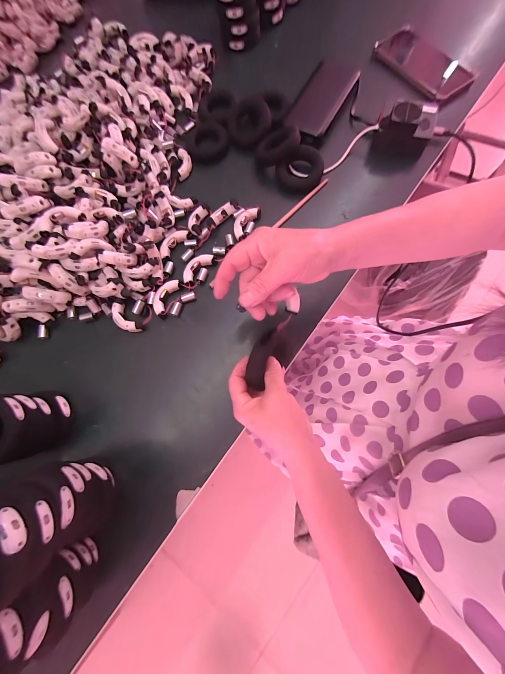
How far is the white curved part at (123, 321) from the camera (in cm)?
36.2
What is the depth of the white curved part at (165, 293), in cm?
36.5
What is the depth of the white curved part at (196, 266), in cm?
37.2
